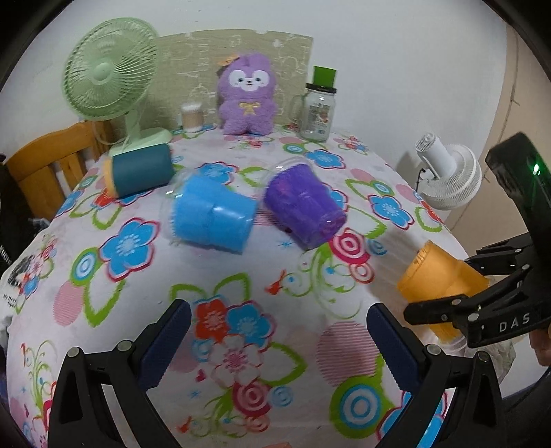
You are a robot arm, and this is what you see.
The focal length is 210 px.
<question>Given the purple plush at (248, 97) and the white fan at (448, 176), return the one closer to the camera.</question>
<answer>The purple plush.</answer>
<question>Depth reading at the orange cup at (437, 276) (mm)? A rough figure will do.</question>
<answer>124mm.</answer>
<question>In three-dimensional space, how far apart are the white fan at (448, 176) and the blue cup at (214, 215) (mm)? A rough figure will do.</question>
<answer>774mm.</answer>
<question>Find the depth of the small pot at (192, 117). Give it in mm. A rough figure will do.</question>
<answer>439mm.</answer>
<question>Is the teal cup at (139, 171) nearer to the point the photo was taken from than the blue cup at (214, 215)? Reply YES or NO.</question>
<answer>NO.</answer>
